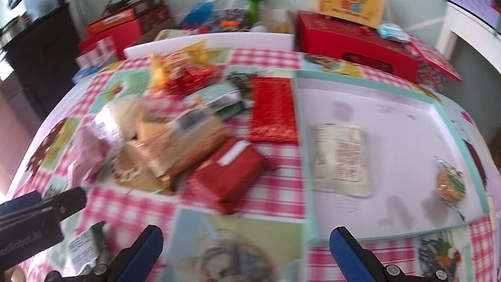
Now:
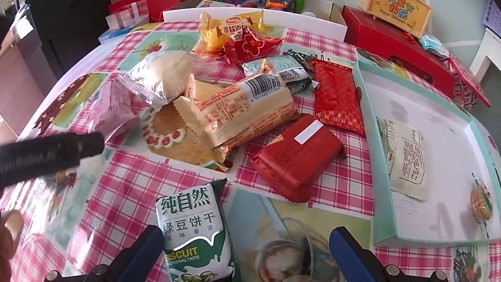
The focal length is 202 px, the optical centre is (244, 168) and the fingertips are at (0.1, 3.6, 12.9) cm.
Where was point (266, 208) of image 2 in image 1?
[203, 222]
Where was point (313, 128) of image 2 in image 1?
[236, 150]
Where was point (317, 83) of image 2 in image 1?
[254, 102]
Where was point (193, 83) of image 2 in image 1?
[141, 126]
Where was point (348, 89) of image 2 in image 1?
[285, 101]
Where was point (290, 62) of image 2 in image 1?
[224, 88]
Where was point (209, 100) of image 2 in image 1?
[148, 141]
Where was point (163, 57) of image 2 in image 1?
[119, 103]
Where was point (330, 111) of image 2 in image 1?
[263, 126]
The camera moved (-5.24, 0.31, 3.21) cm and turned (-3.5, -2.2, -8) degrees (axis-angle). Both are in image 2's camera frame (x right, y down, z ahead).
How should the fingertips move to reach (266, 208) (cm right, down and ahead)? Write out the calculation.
Match in image 1: (203, 222)
Lens distortion: small
With the camera's turn undone = (203, 222) rotated by (3.5, 2.2, 8) degrees = (205, 203)
Parallax in x = 205 - 266 = -61 px
Pixels from centre = 205 - 244 = -39 px
Depth = (focal length · move right - pixels from centre · move ahead) / parallax = (202 · (-5.24) - (-39) · 3.21) / (-61) = (-1058.48 - (-125.19)) / (-61) = -933.29 / (-61) = 15.3 cm
Right of the camera = (x - centre x) · depth / focal length = (266 - 244) · 15.3 / 202 = 1.7 cm
Down from the camera = (y - centre y) · depth / focal length = (208 - 168) · 15.3 / 202 = 3.0 cm
Offset = (right, down, depth) - fingertips = (1.7, 3.0, 15.3) - (0.1, 3.6, 12.9) = (1.6, -0.6, 2.4) cm
Would the fingertips close on that exact spot? no
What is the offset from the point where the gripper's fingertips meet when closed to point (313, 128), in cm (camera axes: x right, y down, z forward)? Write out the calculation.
Match in image 1: (236, 150)
Lens distortion: small
With the camera's turn undone = (236, 150) rotated by (3.5, 2.2, 8) degrees = (247, 137)
Parallax in x = 247 - 313 = -66 px
Pixels from centre = 247 - 244 = 3 px
Depth = (focal length · move right - pixels from centre · move ahead) / parallax = (202 · (-5.24) - 3 · 3.21) / (-66) = (-1058.48 - 9.63) / (-66) = -1068.11 / (-66) = 16.2 cm
Right of the camera ≈ 5.9 cm
Down from the camera ≈ -3.4 cm
Offset = (right, down, depth) - fingertips = (5.9, -3.4, 16.2) - (0.1, 3.6, 12.9) = (5.8, -7.0, 3.3) cm
Would the fingertips close on that exact spot? no
